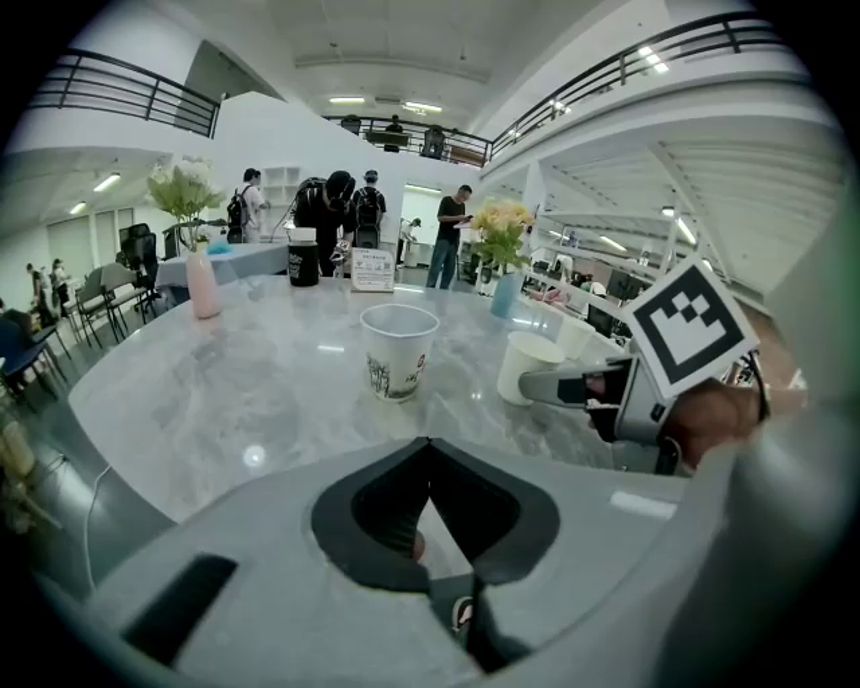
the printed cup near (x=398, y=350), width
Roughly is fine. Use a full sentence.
Side to side, the width of the printed cup near (x=398, y=350) is about 6 centimeters.
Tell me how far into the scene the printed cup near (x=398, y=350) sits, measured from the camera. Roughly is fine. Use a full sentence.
The distance between the lens and the printed cup near (x=398, y=350) is 17 centimeters.
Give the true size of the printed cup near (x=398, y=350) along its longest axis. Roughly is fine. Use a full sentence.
The estimated length of the printed cup near (x=398, y=350) is 10 centimeters.
